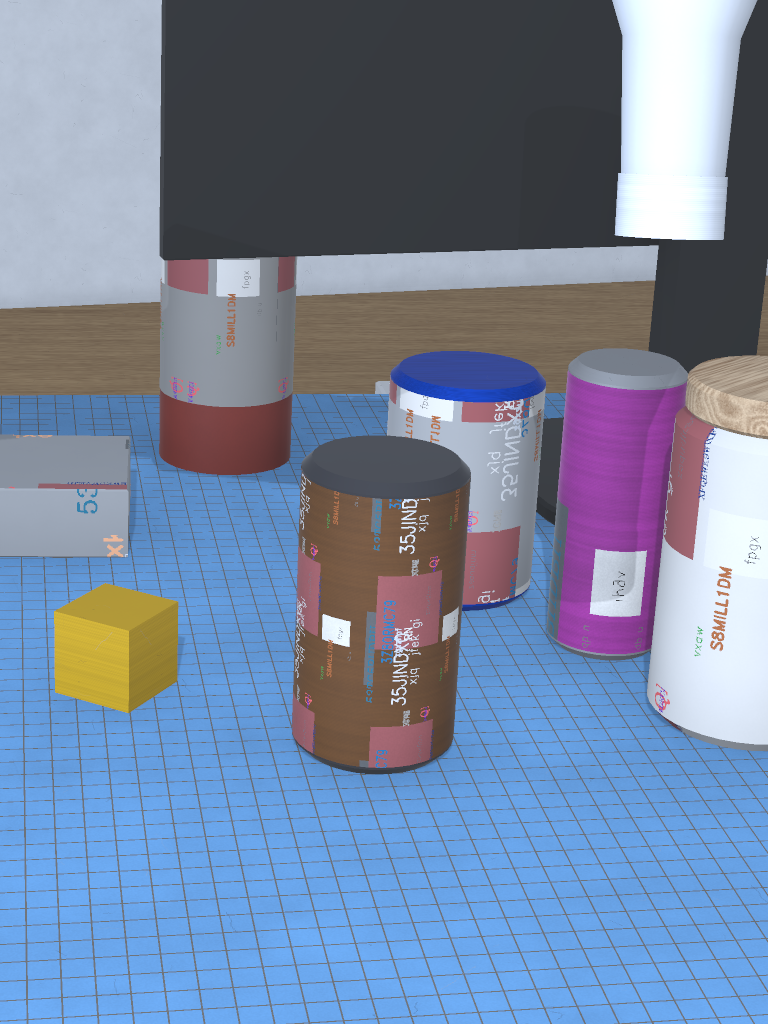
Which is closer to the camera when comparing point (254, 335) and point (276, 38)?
point (276, 38)

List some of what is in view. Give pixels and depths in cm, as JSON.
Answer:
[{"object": "can", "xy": [612, 500], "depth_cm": 86.4}]

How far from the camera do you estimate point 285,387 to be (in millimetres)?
1115

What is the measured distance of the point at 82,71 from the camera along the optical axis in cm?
406.3

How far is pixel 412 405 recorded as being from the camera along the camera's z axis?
0.913 metres

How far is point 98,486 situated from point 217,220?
15.0 centimetres

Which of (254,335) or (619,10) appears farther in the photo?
(254,335)

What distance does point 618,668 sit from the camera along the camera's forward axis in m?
0.887

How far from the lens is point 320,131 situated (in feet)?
3.299

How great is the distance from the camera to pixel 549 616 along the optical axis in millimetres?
907

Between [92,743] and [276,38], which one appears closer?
[92,743]

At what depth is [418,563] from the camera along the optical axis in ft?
2.453

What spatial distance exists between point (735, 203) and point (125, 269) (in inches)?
128.88

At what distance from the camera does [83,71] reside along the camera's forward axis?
406.4 cm

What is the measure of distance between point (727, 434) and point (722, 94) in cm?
26.5

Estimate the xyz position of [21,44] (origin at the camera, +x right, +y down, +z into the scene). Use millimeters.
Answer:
(-735, -948, 4001)

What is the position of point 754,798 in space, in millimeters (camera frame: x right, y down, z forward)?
(146, 113, 776)

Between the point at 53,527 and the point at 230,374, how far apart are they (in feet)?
0.535
